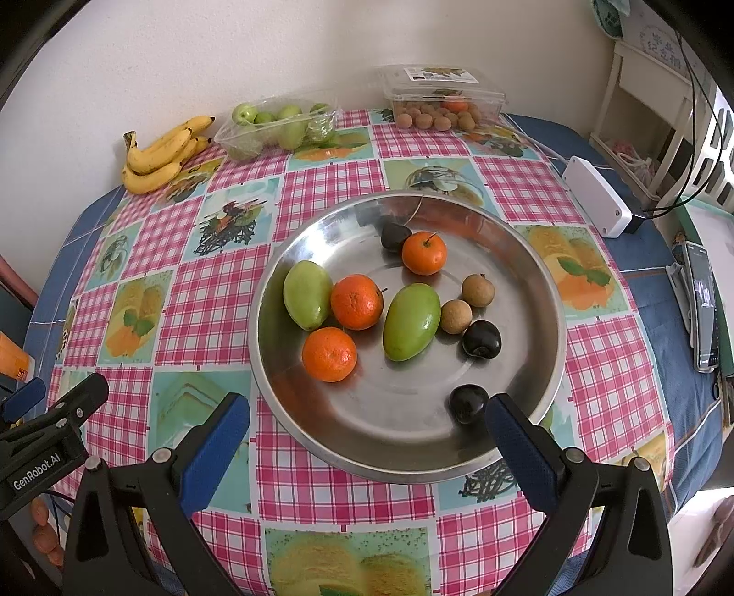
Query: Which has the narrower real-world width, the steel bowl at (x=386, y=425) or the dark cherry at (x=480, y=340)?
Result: The dark cherry.
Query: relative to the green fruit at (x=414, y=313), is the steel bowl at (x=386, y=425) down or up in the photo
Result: Down.
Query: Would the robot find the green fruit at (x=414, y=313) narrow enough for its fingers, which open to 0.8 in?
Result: No.
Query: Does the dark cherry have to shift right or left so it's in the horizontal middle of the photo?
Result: Left.
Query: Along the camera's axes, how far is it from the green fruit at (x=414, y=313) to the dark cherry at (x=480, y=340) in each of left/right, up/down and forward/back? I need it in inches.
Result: Right by 1.9 in, down by 0.7 in, forward by 0.0 in.
